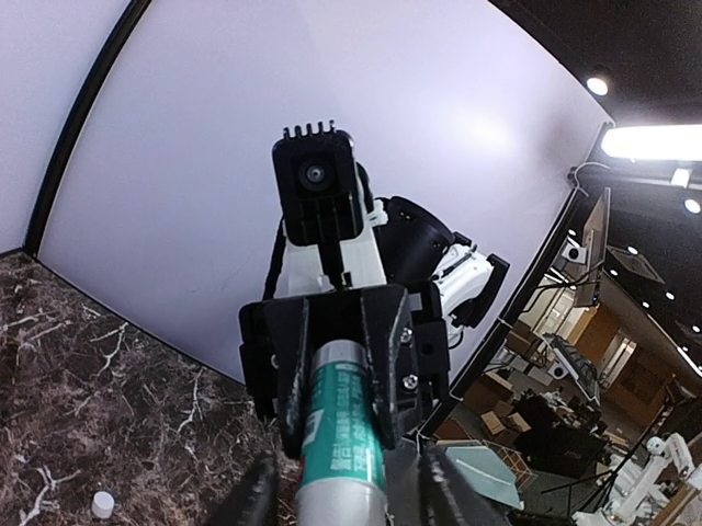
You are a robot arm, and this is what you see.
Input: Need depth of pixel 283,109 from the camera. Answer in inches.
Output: 25.8 inches.
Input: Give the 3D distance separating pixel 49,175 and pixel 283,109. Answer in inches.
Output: 20.7 inches.
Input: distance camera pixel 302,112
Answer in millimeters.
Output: 660 millimeters.
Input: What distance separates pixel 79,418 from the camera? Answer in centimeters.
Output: 38.7 centimeters.
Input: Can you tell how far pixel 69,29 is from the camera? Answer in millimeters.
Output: 447 millimeters.
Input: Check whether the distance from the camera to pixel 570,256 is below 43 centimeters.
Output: No.
